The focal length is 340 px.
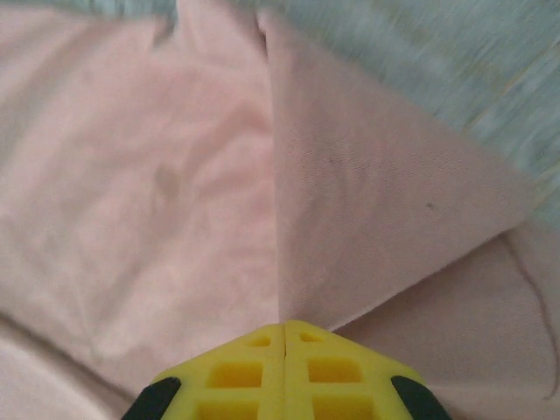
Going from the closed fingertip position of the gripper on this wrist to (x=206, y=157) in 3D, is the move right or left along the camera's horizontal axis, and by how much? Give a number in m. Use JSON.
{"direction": "left", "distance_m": 0.043}

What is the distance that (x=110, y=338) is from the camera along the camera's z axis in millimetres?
215

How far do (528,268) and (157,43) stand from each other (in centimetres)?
22.1

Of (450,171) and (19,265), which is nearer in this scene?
(450,171)

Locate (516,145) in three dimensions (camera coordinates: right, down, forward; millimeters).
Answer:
(101, -28, 145)

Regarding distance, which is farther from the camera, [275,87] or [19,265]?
[19,265]

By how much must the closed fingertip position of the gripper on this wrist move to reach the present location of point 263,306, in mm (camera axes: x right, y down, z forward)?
(-10, 16, 90)

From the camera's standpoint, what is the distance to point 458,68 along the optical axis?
0.150 metres

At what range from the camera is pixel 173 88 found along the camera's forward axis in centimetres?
19.4

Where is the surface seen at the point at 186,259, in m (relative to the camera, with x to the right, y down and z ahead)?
(-0.054, 0.028, 0.196)

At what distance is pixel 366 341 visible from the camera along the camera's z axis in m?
0.164

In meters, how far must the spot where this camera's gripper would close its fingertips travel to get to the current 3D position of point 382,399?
0.040

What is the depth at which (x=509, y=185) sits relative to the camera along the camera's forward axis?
14.5 cm

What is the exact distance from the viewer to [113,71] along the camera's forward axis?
8.11 inches

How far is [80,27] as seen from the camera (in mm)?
212

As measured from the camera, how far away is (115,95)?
206 millimetres

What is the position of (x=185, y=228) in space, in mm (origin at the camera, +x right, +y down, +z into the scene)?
(-54, 11, 195)

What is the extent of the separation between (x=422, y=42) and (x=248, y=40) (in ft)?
0.283

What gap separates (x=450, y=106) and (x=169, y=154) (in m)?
0.148

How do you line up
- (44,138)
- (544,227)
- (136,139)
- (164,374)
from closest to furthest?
(164,374)
(544,227)
(136,139)
(44,138)

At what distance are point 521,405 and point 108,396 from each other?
0.222m

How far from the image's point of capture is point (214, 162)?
18.8cm

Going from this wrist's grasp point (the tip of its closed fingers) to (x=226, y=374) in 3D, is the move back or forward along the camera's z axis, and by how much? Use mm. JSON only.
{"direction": "back", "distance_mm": 21}

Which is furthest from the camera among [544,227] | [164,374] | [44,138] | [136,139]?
[44,138]

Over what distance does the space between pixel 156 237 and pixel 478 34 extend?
192mm

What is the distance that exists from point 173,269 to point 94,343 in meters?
0.081
